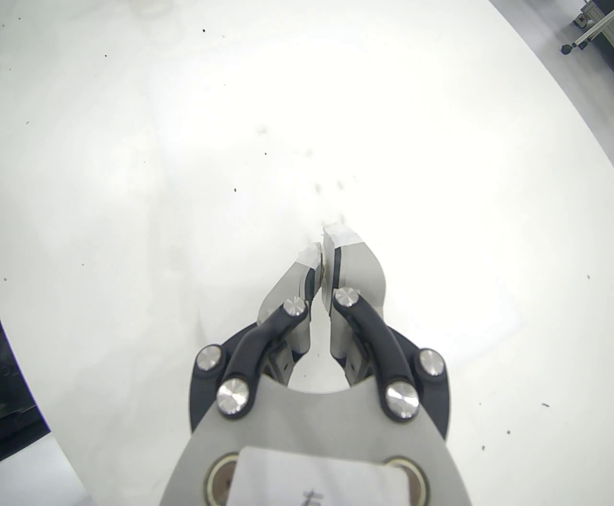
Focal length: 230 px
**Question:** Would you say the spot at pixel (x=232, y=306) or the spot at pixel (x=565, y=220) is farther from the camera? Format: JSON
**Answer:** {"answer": "spot at pixel (x=565, y=220)"}

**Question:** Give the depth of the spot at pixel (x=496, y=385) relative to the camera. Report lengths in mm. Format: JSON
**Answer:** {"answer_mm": 174}

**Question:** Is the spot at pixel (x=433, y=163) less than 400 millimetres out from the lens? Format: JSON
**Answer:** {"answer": true}

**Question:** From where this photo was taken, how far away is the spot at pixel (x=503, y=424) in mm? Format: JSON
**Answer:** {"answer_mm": 169}

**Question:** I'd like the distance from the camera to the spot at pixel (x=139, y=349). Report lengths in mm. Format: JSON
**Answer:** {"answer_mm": 144}

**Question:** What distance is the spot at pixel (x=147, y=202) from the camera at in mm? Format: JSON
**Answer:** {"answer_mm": 162}

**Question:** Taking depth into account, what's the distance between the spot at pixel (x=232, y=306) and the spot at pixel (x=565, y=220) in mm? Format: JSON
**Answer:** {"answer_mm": 316}

